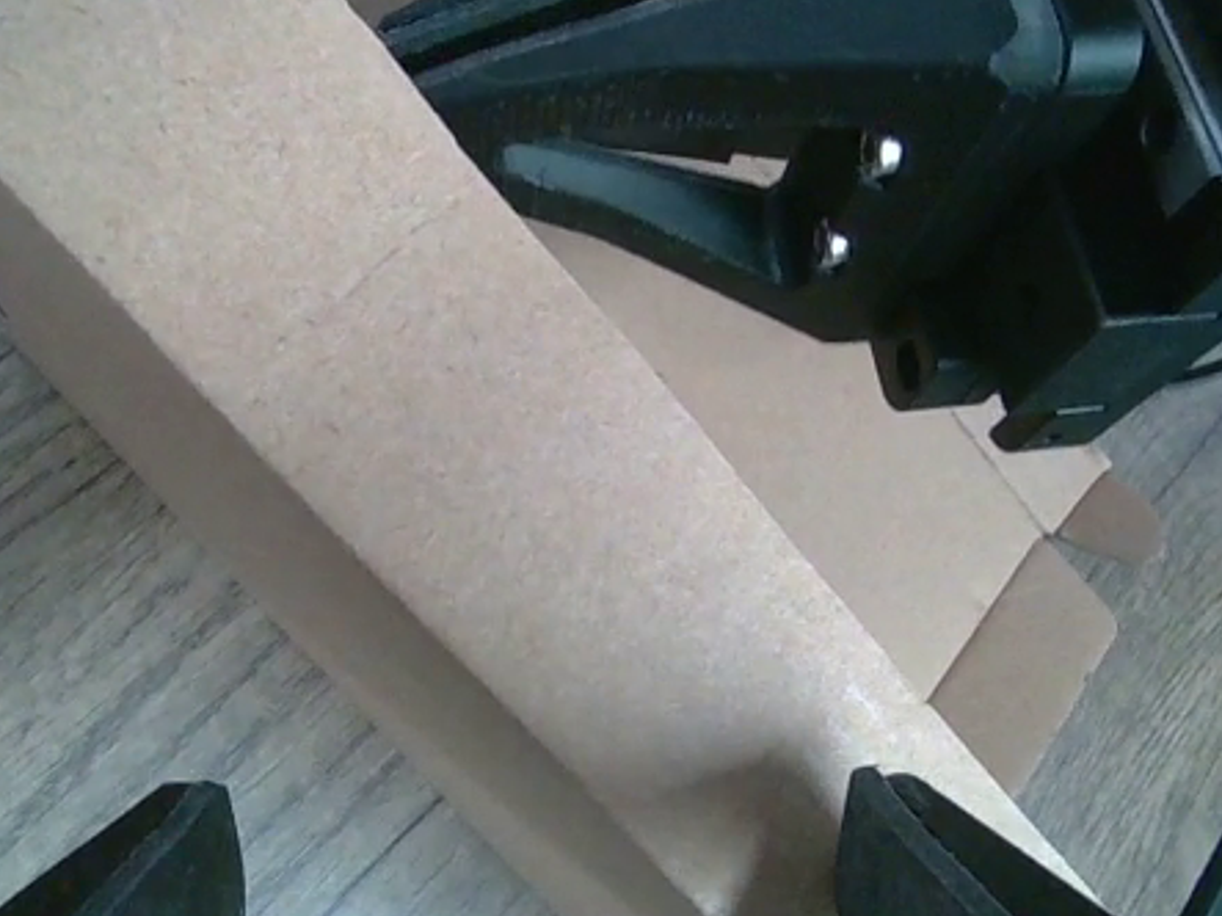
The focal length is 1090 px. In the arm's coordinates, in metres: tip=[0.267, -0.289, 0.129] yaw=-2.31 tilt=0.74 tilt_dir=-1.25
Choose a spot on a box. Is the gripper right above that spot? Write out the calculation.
Box: at (230, 233)
Where the gripper would land: (280, 751)
Offset right in the picture ≈ -0.030 m
Offset up in the picture ≈ 0.050 m
Picture right, in the arm's axes = (cos(yaw), sin(yaw)) = (cos(-2.31), sin(-2.31)) = (-0.674, -0.739)
Picture up, in the arm's axes = (-sin(yaw), cos(yaw)) = (0.739, -0.674)
Move = offset right × picture right + offset up × picture up = -0.030 × (-0.674, -0.739) + 0.050 × (0.739, -0.674) = (0.057, -0.012) m
New position = tip + move = (0.267, -0.289) + (0.057, -0.012) = (0.324, -0.301) m
Length of the move = √(0.057² + (-0.012)²) = 0.058 m
Lined up (within 0.02 m)? 0.058 ≥ 0.02, so no
